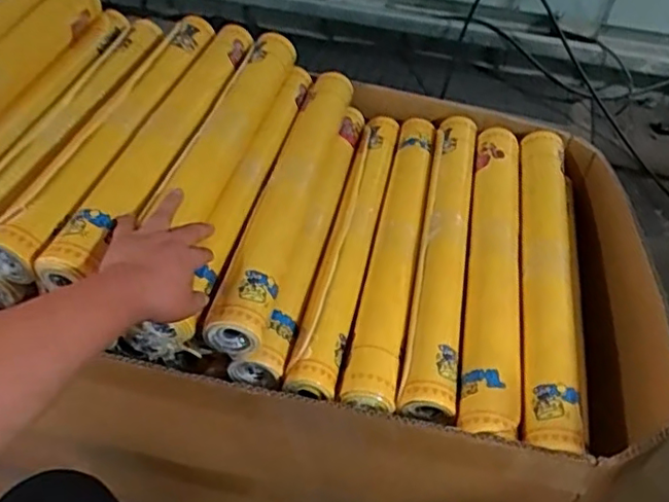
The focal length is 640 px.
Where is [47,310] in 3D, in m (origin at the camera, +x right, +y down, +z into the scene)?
(-0.221, 0.046, 0.492)

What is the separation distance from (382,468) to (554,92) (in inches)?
48.33

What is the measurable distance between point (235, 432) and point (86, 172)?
0.402 metres

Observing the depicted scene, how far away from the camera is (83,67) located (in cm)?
90.4

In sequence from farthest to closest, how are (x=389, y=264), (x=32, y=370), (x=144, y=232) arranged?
(x=389, y=264) > (x=144, y=232) > (x=32, y=370)

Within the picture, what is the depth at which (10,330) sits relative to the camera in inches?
18.35

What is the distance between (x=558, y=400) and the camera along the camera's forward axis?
2.139 ft

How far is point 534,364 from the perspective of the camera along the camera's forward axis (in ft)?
2.243

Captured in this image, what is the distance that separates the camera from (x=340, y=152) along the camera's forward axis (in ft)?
3.139

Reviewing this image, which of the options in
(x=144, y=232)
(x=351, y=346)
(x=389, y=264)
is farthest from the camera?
(x=389, y=264)

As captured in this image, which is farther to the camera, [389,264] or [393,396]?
[389,264]

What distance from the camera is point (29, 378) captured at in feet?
1.497

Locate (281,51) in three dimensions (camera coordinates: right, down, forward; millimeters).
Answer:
(-75, -282, 907)

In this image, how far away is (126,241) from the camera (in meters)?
0.624

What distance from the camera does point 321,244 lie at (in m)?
0.830

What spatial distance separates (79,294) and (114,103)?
34.9 cm

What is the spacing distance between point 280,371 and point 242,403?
83 mm

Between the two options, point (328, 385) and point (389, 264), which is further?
point (389, 264)

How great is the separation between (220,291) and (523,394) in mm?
339

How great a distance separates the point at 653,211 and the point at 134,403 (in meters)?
1.241

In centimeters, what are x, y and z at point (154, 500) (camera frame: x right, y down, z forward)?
(-22.3, 31.0, 79.4)

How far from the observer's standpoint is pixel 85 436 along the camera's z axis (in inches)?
28.88
